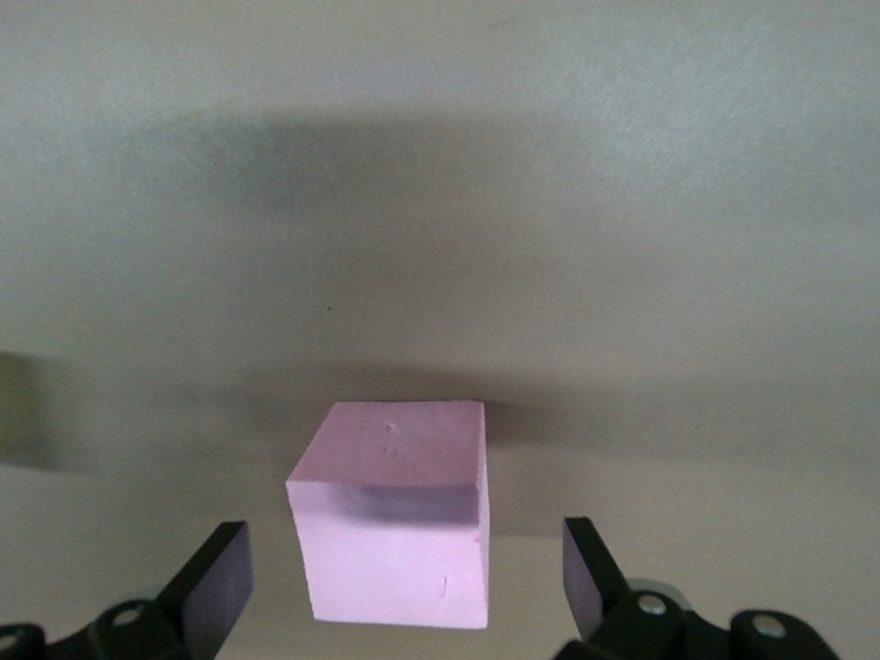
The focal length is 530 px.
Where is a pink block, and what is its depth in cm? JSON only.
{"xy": [389, 487], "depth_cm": 16.8}
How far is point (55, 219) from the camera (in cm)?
21.4
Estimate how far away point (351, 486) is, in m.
0.17
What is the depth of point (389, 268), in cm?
20.5
